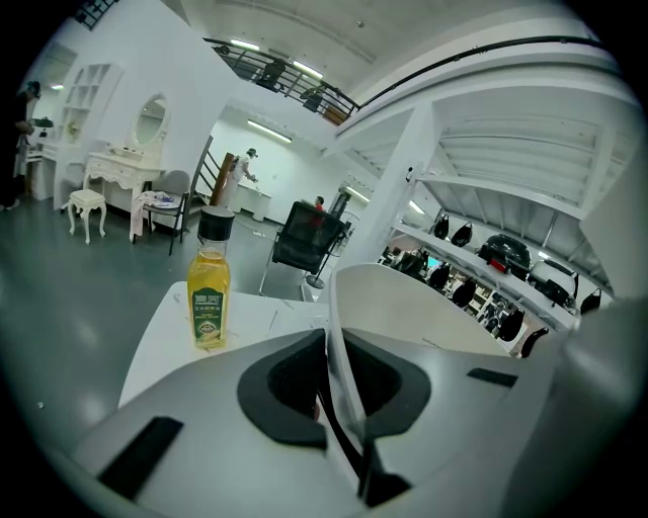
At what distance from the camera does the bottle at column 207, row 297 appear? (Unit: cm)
The bottle at column 207, row 297 sits about 14.3 cm away.
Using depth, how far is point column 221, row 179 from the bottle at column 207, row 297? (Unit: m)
About 3.179 m.
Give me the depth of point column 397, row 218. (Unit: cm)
The camera is 117.4 cm from point column 397, row 218.
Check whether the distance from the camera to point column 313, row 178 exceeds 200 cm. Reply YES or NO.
YES
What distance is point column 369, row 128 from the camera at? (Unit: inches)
Roughly 70.8 in.
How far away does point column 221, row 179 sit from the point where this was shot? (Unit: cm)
Somewhere near 230.8 cm.
